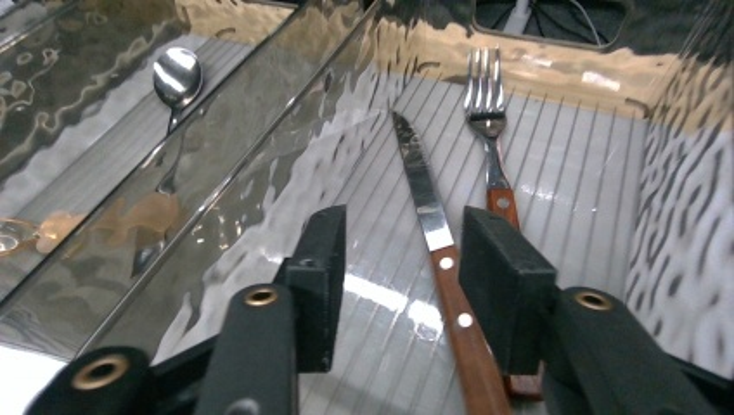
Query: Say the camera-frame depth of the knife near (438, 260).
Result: 18.1 centimeters.
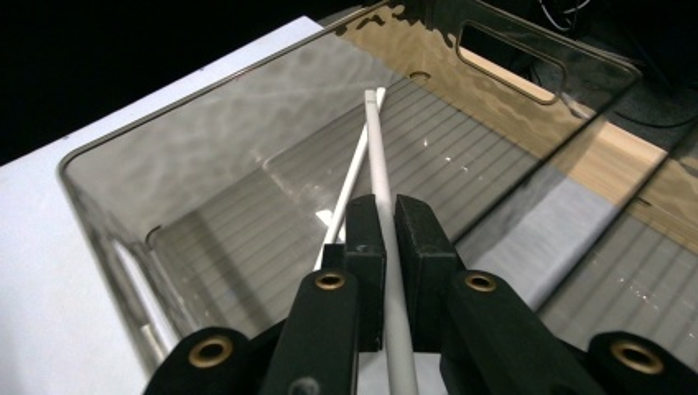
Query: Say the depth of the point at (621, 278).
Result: 19.9 centimeters.
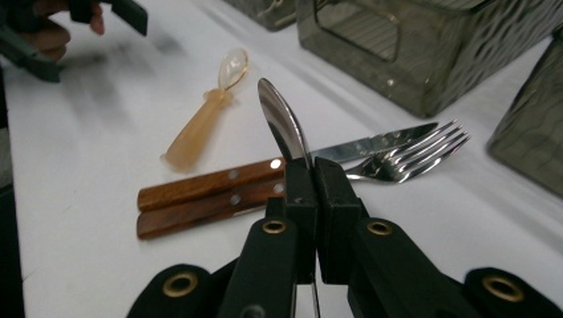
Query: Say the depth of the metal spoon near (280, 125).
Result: 12.3 centimeters.
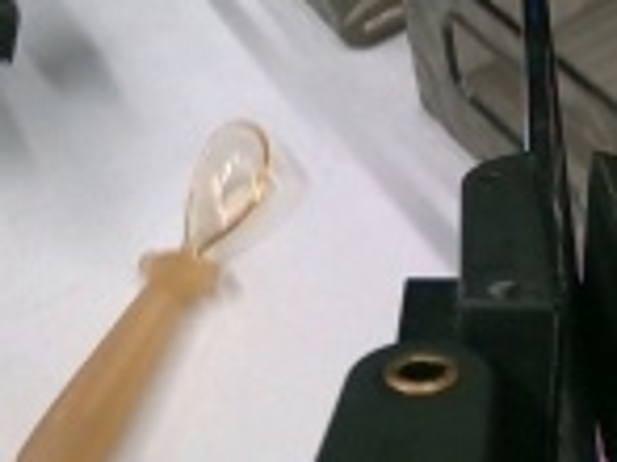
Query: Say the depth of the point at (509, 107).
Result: 25.1 centimeters.
